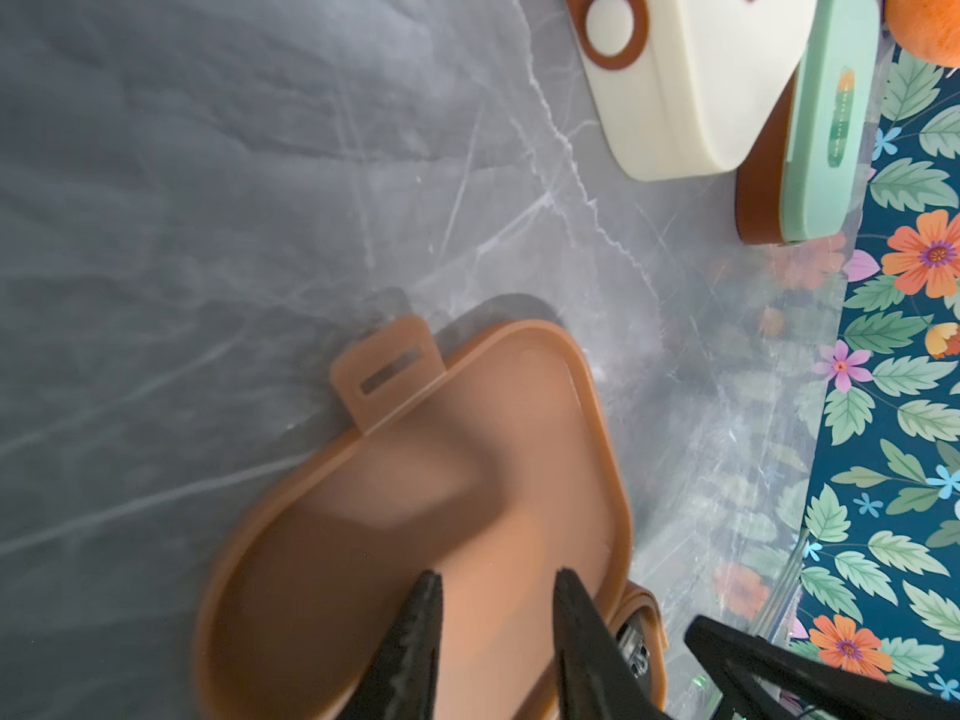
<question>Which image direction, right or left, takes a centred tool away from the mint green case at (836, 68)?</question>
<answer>left</answer>
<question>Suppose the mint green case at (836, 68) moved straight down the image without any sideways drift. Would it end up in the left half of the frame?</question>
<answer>no</answer>
